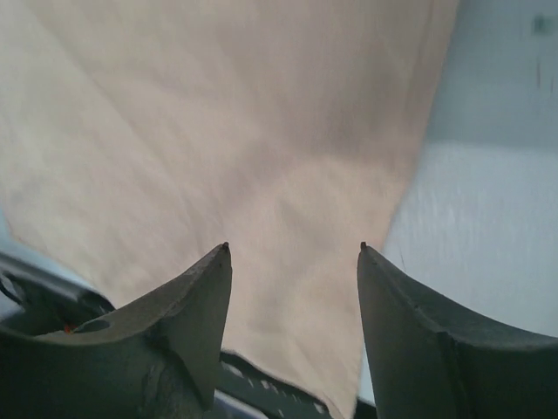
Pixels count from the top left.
[request] The surface at <147, 140> closer than 60 centimeters to the lens?
[reply] Yes
[request] The surface at <296, 247> closer than 58 centimeters to the lens?
[reply] Yes
[request] The surface at <45, 398> closer than 6 centimeters to the lens?
[reply] Yes
[request] The surface at <471, 226> closer than 30 centimeters to the lens?
[reply] Yes
[request] The surface at <20, 347> closer than 2 centimeters to the lens?
[reply] No
